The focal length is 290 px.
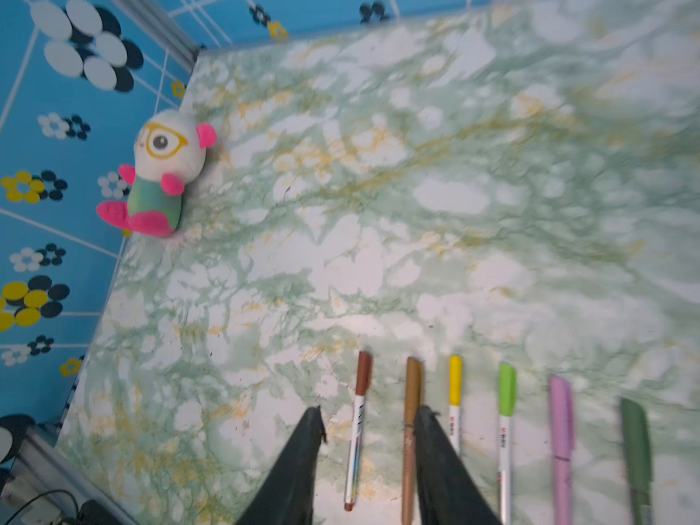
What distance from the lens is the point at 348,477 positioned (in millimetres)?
300

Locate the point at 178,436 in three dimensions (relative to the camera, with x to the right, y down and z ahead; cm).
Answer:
(-22.7, 21.8, 40.9)

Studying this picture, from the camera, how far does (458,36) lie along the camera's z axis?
0.368 meters

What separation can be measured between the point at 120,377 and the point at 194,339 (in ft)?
0.514

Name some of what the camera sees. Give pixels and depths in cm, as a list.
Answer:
- caps (454, 381): 27.3 cm

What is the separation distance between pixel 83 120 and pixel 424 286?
0.638 meters

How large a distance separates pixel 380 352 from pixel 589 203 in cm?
25.0

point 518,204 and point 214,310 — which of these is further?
point 214,310

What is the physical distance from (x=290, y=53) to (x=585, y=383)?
0.583 metres

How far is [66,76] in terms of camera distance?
1.647 ft

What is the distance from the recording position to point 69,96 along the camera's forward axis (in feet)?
1.669

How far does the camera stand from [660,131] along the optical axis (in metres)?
0.257

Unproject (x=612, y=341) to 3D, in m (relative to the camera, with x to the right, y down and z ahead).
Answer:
(0.226, 0.063, 0.240)

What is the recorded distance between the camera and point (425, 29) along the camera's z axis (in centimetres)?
39.2

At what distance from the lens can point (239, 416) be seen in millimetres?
376

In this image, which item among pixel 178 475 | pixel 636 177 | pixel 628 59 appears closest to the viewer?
pixel 636 177

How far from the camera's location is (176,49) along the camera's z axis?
2.042 ft

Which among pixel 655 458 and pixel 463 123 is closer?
pixel 655 458
